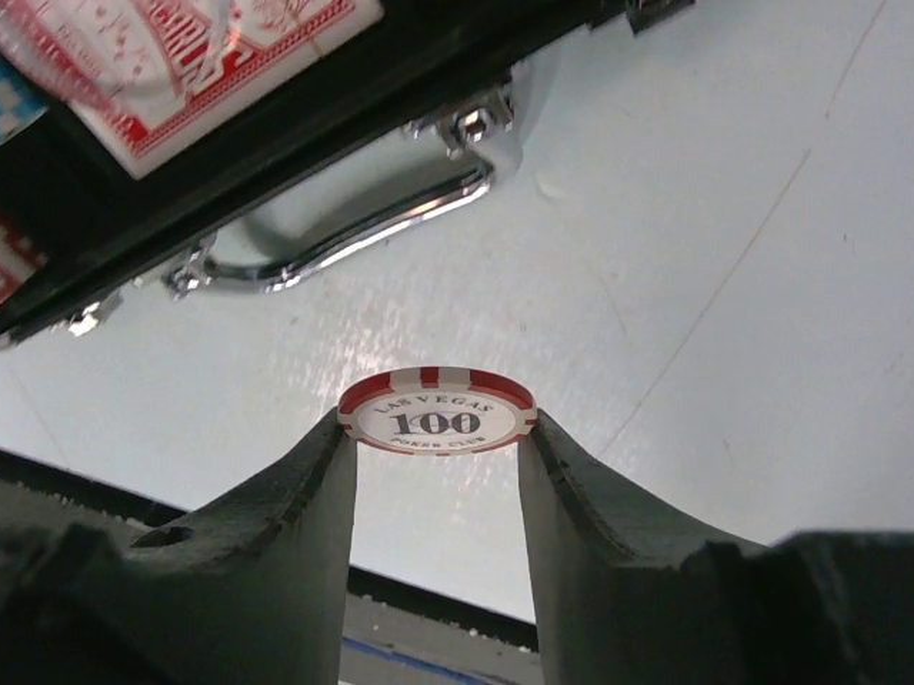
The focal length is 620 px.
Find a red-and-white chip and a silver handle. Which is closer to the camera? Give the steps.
Red-and-white chip: at (429, 410), depth ≈ 11.8 cm
Silver handle: at (474, 124), depth ≈ 14.8 cm
Comparison: 11.8 < 14.8
Closer: red-and-white chip
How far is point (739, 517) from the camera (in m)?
0.27
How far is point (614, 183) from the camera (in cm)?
18.3
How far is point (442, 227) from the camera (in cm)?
20.2
